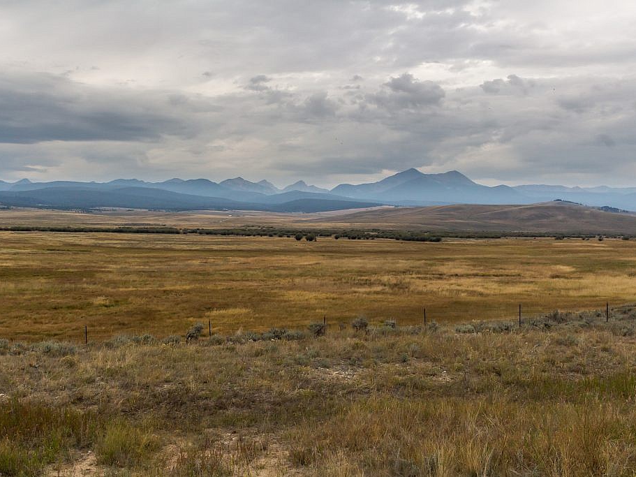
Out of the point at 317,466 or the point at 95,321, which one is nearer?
the point at 317,466

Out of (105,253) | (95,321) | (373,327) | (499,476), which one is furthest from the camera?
(105,253)

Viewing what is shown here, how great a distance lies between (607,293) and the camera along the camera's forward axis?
40357 mm

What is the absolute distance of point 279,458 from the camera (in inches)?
269

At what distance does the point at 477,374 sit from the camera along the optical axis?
42.6ft

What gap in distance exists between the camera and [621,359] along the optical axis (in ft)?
46.6

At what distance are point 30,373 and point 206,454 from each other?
30.4 ft

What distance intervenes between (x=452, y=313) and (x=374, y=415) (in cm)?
2506

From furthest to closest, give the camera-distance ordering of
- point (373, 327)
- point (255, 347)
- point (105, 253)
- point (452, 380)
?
point (105, 253) → point (373, 327) → point (255, 347) → point (452, 380)

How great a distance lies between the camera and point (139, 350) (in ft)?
53.5

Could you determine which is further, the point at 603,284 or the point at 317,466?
the point at 603,284

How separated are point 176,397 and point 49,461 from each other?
4.17 meters

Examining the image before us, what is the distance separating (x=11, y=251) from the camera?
73.8m

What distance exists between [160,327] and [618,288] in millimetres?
41304

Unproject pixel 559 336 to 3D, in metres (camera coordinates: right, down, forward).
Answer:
(9.47, 3.87, 17.55)

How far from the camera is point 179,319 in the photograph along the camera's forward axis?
3033 cm

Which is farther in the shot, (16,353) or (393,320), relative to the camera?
(393,320)

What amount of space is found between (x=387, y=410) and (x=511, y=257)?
76.3 metres

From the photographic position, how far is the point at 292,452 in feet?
22.3

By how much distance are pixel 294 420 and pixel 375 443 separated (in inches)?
95.8

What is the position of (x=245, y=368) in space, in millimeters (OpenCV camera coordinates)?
(-2237, 4003, 13592)

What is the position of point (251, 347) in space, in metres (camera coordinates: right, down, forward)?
(-2.53, 4.15, 16.81)

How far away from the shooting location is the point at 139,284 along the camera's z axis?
45.3 meters
